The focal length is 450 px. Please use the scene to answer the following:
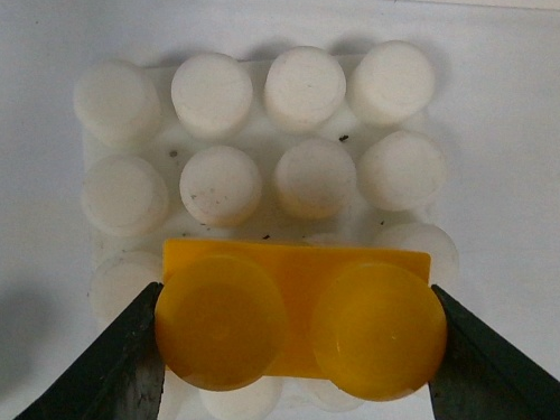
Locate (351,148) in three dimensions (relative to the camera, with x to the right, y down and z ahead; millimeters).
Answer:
(26, -23, 168)

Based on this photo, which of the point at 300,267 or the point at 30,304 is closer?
the point at 300,267

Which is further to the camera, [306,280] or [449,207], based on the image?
[449,207]

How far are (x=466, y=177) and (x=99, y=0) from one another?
0.160 metres

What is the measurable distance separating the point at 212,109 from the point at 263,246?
64 millimetres

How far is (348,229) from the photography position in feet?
0.536

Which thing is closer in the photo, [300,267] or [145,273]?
[300,267]

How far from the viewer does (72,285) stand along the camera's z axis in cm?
15.6

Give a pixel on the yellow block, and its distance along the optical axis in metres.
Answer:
[299, 320], 0.098 metres

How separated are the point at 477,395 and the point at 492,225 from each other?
0.377 ft

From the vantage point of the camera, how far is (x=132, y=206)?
0.460 feet

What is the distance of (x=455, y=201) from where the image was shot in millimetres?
181

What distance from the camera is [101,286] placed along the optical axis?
137 mm

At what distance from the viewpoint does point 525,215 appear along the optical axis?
18.5 cm

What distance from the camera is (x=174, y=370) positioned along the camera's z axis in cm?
8.5

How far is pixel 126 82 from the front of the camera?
144mm

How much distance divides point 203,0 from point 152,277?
0.111 meters

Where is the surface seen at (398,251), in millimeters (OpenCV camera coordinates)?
(26, 9, 101)
